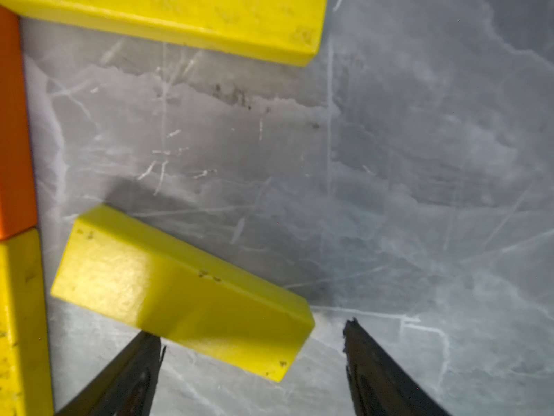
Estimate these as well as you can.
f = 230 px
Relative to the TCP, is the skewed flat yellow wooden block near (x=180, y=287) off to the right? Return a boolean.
False
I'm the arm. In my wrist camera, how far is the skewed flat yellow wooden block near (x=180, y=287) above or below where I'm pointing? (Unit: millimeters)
Jog 28 millimeters up.
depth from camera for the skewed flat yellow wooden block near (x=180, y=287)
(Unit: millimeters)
The skewed flat yellow wooden block near (x=180, y=287) sits about 79 millimeters away.
